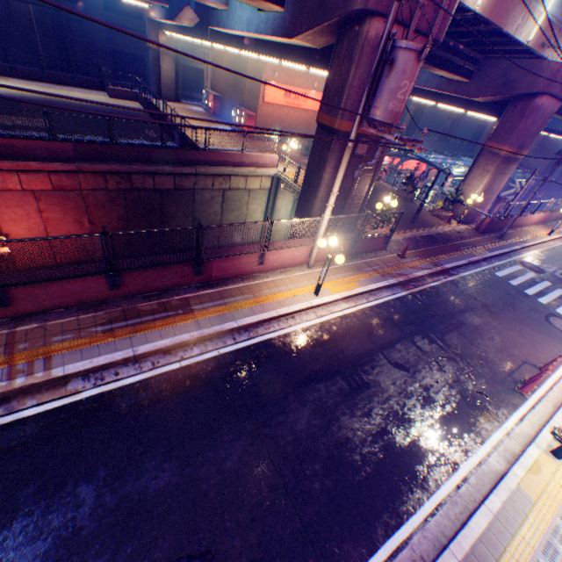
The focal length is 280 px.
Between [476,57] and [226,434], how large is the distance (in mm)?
23141

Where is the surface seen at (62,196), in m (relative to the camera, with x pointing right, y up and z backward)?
(-11.50, 4.46, -14.80)

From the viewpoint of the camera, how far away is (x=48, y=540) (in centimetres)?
432

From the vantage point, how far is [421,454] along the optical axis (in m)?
6.59

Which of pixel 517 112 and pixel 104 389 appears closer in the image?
pixel 104 389

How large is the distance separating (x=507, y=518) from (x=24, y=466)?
9.28m

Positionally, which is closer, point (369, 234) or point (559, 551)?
point (559, 551)

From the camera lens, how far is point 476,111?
1894 cm

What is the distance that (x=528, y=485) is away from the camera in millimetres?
6320

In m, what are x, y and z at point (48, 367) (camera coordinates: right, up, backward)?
(-5.09, -1.90, -6.16)

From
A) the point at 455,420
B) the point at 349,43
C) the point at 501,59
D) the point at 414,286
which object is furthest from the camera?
the point at 501,59

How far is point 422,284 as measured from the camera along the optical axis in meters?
12.7

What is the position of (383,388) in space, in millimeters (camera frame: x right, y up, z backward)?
(2850, -2997, -7828)

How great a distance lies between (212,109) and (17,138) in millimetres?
23014

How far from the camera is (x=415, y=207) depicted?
66.9 feet

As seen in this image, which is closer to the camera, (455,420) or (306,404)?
(306,404)

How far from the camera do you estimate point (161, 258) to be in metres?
7.78

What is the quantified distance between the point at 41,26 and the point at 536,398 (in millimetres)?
53279

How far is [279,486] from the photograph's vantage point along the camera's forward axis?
18.0 feet

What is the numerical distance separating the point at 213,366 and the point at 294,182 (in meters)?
15.0

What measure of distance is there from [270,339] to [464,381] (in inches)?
241

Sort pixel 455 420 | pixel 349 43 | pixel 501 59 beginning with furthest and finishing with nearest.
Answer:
pixel 501 59 > pixel 349 43 > pixel 455 420

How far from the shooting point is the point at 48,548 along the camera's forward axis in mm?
4254
